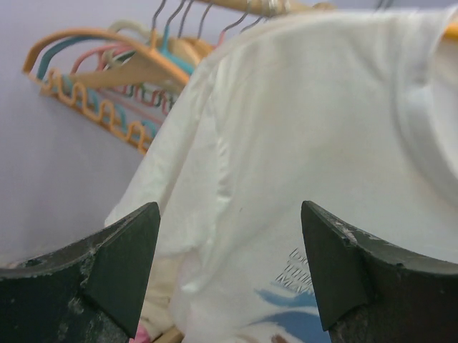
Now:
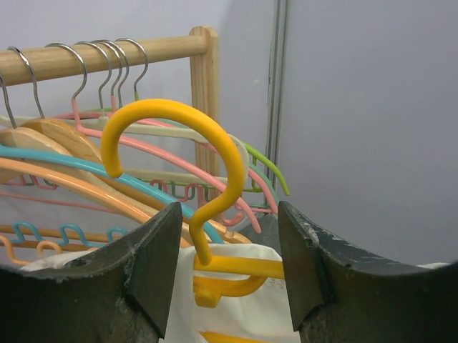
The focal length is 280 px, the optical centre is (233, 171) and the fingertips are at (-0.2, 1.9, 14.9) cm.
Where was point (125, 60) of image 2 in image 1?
[273, 11]
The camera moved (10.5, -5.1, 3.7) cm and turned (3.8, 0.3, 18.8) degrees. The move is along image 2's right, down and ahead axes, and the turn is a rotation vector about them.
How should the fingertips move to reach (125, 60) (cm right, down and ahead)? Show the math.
Same point in image 1: (273, 11)
Lens distortion: small
Corrected for the turn = (273, 11) rotated by (-3.8, -0.3, -18.8) degrees = (221, 31)
Shift in x = 221 - 125 = 96 px
Pixels from centre = 221 - 233 = -12 px
Depth = (focal length × move right - pixels from centre × move ahead) / shift = (280 × 10.5 - (-12) × 3.7) / 96 = (2940 - (-44.4)) / 96 = 2984.4 / 96 = 31.1 cm
Right of the camera ≈ -12.1 cm
Down from the camera ≈ -12.4 cm
From the fingertips = (right, down, depth) - fingertips = (-12.1, -12.4, 31.1) - (-0.2, 1.9, 14.9) = (-11.9, -14.3, 16.2) cm
Would closing now pinch that exact spot? no
